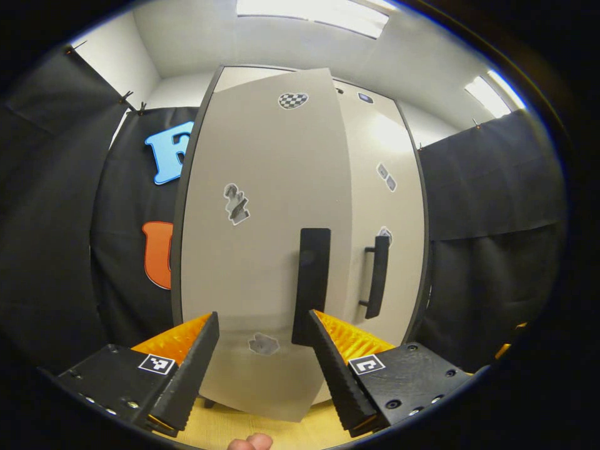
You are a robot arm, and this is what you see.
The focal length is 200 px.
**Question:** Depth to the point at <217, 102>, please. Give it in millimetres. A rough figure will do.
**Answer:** Approximately 258 millimetres.

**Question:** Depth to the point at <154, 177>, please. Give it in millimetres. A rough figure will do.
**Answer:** Approximately 551 millimetres.

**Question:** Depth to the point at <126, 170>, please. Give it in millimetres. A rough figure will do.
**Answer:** Approximately 498 millimetres.

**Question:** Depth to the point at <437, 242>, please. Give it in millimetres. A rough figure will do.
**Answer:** Approximately 1127 millimetres.

